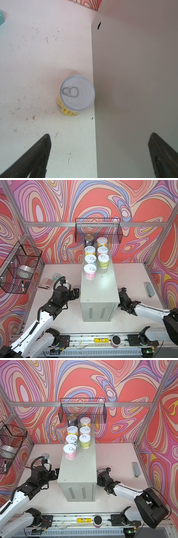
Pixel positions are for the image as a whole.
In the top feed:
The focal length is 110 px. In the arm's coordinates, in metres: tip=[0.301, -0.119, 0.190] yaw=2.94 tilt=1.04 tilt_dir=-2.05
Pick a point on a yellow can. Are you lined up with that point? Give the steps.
Yellow can: at (77, 93)
Spot straight below the gripper: (62, 143)
Gap right in the image ≈ 0.007 m
Gap up in the image ≈ 0.085 m
Image right, in the arm's axes = (cos(yaw), sin(yaw)) = (cos(2.94), sin(2.94)) = (-0.980, 0.200)
Image up, in the arm's axes = (-sin(yaw), cos(yaw)) = (-0.200, -0.980)
Move = gap right × image right + gap up × image up = 0.007 × (-0.980, 0.200) + 0.085 × (-0.200, -0.980) = (-0.024, -0.082) m
Goal = tip + move = (0.301, -0.119) + (-0.024, -0.082) = (0.277, -0.201) m
Distance to move = √((-0.024)² + (-0.082)²) = 0.085 m
Lined up (within 0.02 m)? 0.085 ≥ 0.02, so no
